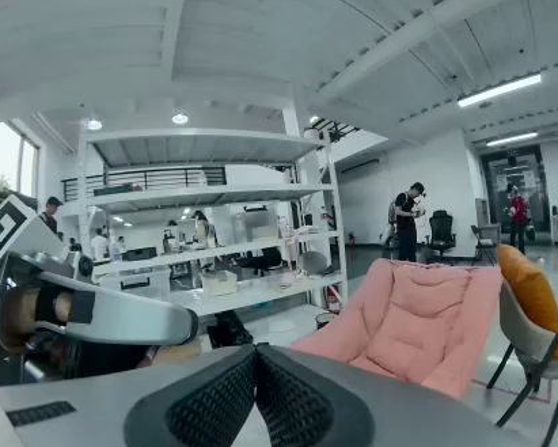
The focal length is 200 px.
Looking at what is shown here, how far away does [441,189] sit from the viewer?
154.35 inches

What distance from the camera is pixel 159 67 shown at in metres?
1.530

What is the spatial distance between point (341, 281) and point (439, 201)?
3770 mm

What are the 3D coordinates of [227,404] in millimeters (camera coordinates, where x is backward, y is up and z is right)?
(-73, -84, -22)

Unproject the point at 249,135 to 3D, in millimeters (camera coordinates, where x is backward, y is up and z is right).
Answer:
(-1510, 680, -219)

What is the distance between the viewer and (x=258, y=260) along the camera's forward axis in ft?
8.979

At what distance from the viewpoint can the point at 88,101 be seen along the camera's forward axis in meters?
1.418

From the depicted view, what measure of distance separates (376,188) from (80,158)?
18.664 feet

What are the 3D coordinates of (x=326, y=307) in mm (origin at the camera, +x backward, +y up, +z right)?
(-2157, -926, 540)

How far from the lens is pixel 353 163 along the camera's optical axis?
17.908ft

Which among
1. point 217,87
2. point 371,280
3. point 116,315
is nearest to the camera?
point 116,315

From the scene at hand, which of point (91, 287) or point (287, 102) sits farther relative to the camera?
point (287, 102)

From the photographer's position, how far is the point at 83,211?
916 millimetres

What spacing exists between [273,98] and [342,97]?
47.42 inches

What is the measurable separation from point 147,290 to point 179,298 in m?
0.412

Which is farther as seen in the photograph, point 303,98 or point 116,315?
point 303,98

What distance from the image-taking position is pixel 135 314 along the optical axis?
97mm

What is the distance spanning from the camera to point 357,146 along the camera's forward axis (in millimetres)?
4425

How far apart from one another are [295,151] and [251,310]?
5.522 ft

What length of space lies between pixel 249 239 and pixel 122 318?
55.33 inches

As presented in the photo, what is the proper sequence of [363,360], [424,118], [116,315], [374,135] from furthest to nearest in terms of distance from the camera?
[374,135], [424,118], [363,360], [116,315]

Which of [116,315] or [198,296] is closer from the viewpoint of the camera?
[116,315]

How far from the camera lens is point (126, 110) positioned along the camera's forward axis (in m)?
2.613
